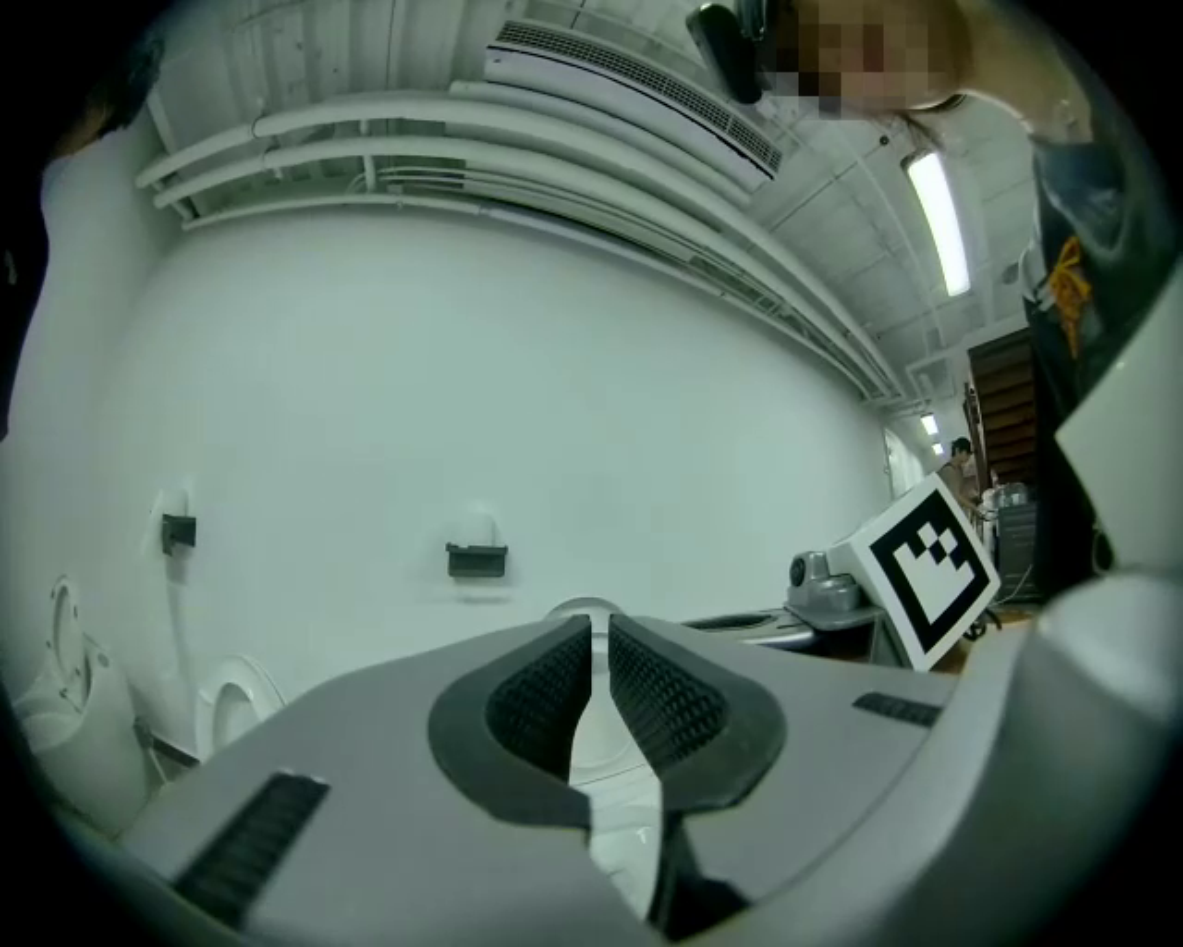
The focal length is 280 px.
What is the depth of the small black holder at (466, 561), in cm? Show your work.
True size ≈ 17.0 cm
Edges: (450, 560), (506, 563)
Size in the image = √((506 − 450)² + (563 − 560)²) = 56 px
Distance = focal length × true size / size in the image = 280 × 17.0 / 56 = 85.0 cm
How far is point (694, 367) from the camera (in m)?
1.308
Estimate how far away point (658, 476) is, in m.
1.114
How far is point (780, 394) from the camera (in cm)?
161.8
